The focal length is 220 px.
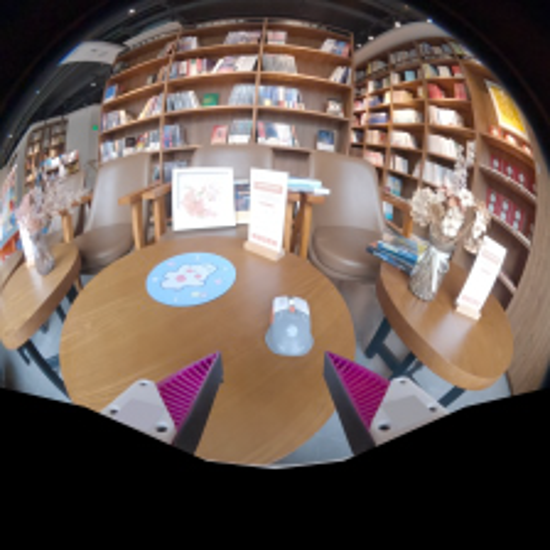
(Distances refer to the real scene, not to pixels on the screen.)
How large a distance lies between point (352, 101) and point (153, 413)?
222.6cm

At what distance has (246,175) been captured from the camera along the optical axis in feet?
3.356

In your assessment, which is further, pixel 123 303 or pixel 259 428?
pixel 123 303

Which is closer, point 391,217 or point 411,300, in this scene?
point 411,300

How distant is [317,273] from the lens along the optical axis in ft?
1.648

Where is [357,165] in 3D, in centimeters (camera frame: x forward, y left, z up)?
(107.2, -47.7, 63.0)

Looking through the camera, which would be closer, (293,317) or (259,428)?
(259,428)

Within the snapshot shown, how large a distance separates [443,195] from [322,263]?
23.11 inches

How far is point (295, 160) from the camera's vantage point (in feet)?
6.392

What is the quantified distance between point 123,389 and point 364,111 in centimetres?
437.7

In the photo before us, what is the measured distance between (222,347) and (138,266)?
32.6 cm

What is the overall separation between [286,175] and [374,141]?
3.370 meters

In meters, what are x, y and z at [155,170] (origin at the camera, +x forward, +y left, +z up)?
(1.692, 1.174, 1.017)

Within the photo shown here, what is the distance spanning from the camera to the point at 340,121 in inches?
64.63

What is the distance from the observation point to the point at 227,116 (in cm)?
163.0

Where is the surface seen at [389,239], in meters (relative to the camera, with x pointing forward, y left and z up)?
(0.631, -0.375, 0.114)

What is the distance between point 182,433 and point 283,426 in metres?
0.193

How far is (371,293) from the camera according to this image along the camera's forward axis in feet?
4.595

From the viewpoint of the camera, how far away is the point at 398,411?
0.068 meters

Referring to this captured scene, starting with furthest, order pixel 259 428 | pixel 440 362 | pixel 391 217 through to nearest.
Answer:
pixel 391 217 > pixel 440 362 > pixel 259 428

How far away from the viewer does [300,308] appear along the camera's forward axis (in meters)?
0.349

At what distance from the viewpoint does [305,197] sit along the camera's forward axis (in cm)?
78.4

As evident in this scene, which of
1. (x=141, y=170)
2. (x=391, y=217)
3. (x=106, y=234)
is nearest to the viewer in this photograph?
(x=106, y=234)
